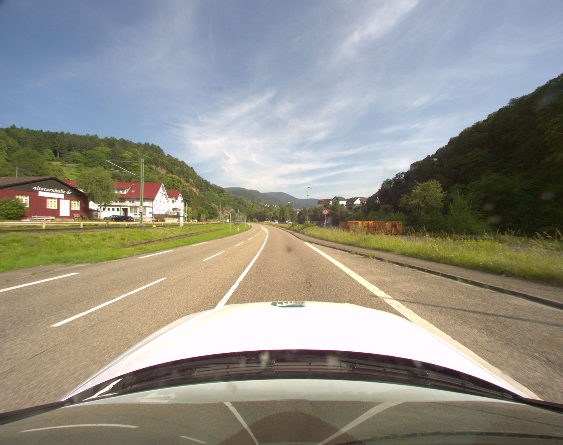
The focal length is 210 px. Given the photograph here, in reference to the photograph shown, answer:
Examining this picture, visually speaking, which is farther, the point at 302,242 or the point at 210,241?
the point at 210,241

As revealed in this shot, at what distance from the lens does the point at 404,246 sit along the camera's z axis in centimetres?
972

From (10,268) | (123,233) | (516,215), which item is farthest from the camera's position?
(516,215)

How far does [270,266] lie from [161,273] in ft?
12.2

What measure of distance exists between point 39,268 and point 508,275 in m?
16.0

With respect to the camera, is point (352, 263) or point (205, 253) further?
point (205, 253)

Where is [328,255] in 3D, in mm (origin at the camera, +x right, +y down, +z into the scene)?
(2049, 1630, 10048)

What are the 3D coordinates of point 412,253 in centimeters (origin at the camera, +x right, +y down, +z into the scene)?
(529, 131, 877)

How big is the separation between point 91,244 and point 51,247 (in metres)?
2.52

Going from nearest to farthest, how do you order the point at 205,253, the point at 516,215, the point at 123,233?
the point at 205,253 < the point at 123,233 < the point at 516,215

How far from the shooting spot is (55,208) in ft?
126

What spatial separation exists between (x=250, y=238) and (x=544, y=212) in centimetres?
7977

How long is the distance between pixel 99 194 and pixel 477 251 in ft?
180

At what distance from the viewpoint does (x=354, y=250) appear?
1112 centimetres

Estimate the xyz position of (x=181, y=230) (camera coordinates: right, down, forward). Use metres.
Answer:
(-15.91, 1.47, 32.35)

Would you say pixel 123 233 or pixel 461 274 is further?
pixel 123 233

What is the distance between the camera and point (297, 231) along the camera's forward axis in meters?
35.4

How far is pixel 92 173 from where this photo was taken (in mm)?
42644

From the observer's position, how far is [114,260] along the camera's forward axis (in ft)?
32.2

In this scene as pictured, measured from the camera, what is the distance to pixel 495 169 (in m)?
79.2

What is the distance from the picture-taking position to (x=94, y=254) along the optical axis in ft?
37.6

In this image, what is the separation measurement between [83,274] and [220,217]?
6748cm

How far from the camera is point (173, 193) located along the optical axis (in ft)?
248
